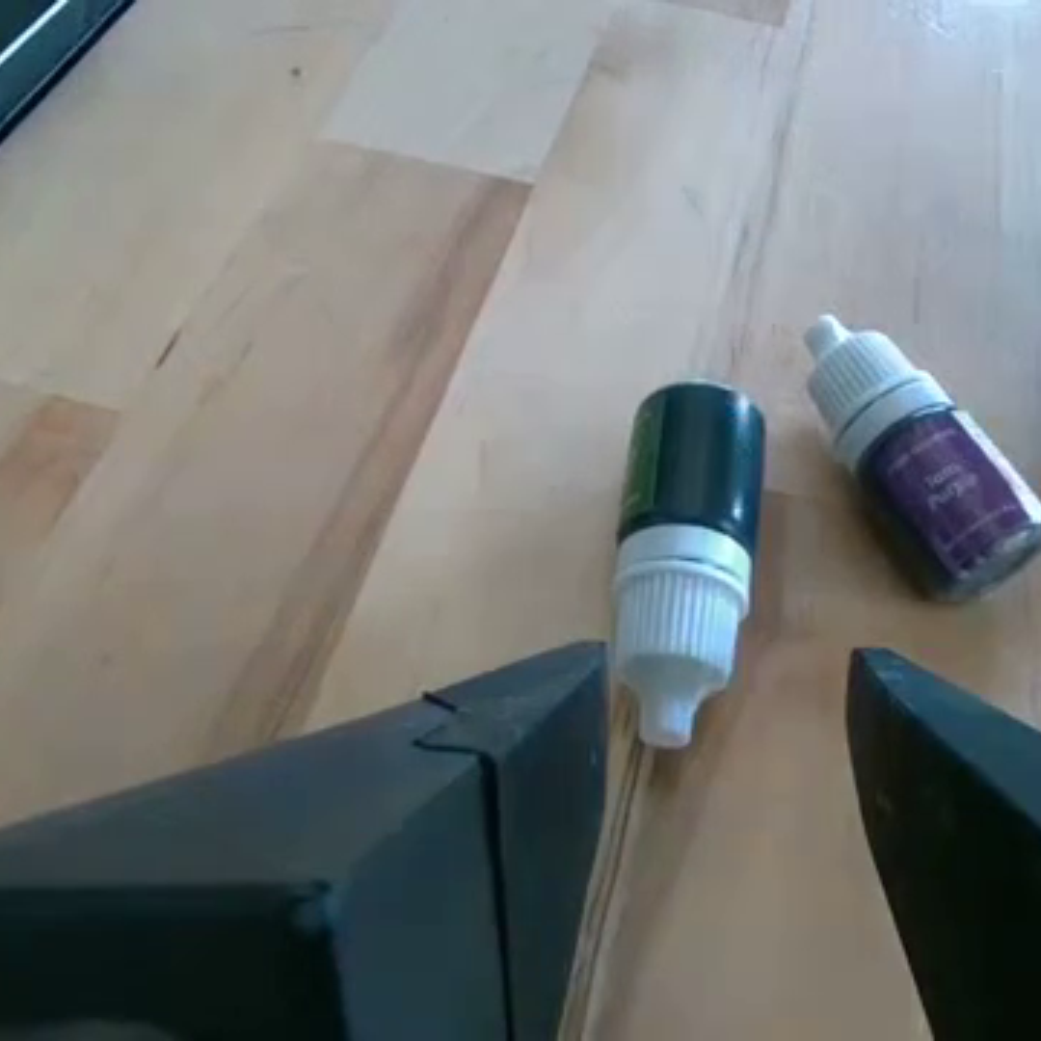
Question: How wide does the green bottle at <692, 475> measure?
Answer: 0.016 meters

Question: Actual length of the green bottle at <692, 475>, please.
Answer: 0.051 meters

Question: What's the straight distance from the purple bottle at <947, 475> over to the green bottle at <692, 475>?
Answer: 0.035 meters

